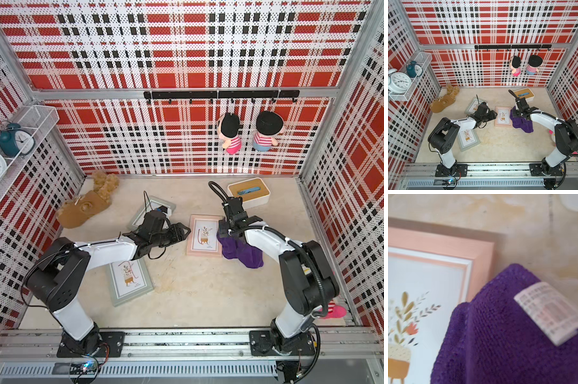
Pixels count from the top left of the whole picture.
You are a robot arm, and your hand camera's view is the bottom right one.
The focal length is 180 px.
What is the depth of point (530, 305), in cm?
7.4
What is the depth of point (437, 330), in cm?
17.7
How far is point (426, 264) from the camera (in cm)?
18.9
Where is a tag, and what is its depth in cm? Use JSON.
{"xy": [552, 313], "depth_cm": 7.1}
